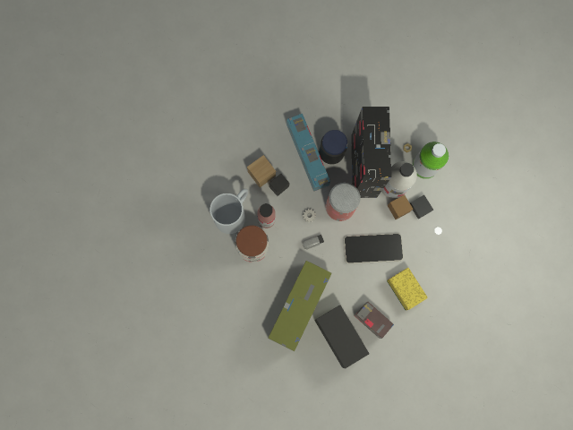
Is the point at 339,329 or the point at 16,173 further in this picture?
the point at 16,173

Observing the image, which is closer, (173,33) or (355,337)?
(355,337)

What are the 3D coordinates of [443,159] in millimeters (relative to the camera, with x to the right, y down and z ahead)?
(372, -130, 1553)

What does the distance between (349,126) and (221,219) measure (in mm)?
404

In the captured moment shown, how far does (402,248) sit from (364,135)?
324 mm

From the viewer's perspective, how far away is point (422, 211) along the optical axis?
5.321 ft

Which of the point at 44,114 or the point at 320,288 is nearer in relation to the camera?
the point at 320,288

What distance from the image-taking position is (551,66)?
1727 mm

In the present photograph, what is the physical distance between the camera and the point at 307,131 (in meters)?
1.633

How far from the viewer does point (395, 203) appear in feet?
5.265

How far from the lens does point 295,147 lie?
5.466 feet

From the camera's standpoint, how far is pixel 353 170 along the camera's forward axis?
1.633 meters

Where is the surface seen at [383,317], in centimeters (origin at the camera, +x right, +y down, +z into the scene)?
(22.9, 24.2, 154.6)

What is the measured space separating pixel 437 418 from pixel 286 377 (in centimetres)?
36.8

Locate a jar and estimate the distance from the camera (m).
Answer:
(333, 147), 1.573 m

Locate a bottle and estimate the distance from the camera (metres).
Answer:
(400, 180), 1.515 metres

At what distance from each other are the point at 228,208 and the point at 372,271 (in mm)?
390

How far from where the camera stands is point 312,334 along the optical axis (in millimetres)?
1581

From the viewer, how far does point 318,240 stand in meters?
1.609
